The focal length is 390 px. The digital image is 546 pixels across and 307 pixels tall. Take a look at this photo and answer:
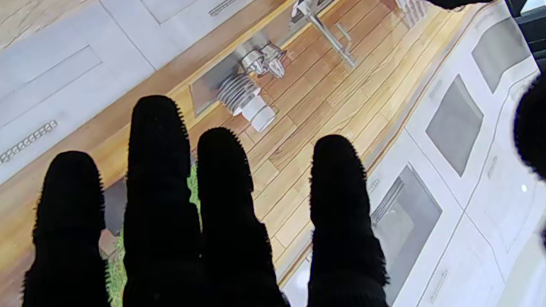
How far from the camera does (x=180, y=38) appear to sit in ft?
1.781

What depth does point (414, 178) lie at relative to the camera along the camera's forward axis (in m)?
0.726

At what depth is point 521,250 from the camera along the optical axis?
877mm

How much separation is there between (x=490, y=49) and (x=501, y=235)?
0.454 m

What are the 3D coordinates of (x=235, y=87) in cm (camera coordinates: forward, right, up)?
(57.2, -5.7, 10.0)

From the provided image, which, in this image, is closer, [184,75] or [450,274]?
[184,75]

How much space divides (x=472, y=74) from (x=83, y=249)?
98.1 cm

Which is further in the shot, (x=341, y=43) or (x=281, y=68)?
(x=341, y=43)

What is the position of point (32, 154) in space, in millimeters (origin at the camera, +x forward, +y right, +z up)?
(423, -277, -1)

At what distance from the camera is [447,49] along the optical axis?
0.873m

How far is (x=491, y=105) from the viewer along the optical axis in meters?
0.935

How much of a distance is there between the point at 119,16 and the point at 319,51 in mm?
333

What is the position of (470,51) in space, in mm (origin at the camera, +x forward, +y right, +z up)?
(932, 459, 241)

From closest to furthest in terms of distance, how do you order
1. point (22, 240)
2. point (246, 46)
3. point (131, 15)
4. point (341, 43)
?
point (22, 240) < point (131, 15) < point (246, 46) < point (341, 43)

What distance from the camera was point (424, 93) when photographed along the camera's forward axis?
79.7cm

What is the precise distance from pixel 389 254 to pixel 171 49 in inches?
18.62

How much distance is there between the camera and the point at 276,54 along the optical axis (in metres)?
0.622

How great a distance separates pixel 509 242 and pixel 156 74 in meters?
0.786

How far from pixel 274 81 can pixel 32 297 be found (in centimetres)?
53.7

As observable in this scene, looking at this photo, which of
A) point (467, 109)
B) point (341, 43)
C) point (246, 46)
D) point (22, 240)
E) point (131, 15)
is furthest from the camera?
point (467, 109)

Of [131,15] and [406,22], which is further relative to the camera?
[406,22]

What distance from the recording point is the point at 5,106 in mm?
408

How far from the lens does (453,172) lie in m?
0.793
